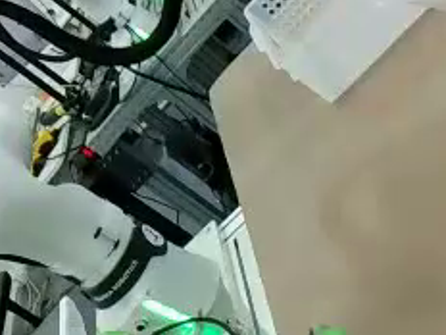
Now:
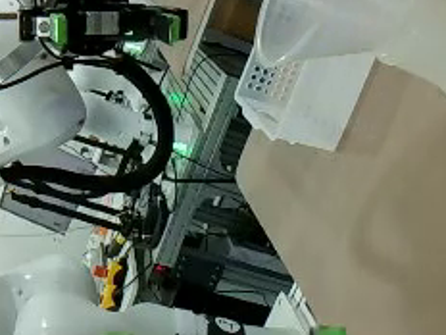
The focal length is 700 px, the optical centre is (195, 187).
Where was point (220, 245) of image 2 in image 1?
[153, 150]
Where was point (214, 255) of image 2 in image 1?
[146, 158]
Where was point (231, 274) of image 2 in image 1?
[156, 182]
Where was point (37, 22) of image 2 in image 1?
out of view
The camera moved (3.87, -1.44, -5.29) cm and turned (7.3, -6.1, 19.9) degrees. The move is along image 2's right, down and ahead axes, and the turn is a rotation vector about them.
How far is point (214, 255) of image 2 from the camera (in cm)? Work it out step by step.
Same point in image 1: (146, 158)
Lens distortion: small
With the camera's turn undone = (146, 158) rotated by (-7.3, 6.1, -19.9) degrees = (228, 251)
Disparity in x = 228 − 214 = 14 px
Pixels from centre = 228 − 195 = 33 px
Depth = (focal length × move right − pixels from centre × move ahead) ÷ disparity = (700 × 3.87 − 33 × (-5.29)) ÷ 14 = (2709 − (-174.57)) ÷ 14 = 2883.57 ÷ 14 = 206.0 cm
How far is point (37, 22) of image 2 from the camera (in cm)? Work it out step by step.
Same point in image 1: out of view, so can't triangulate
Estimated depth ≈ 55.4 cm
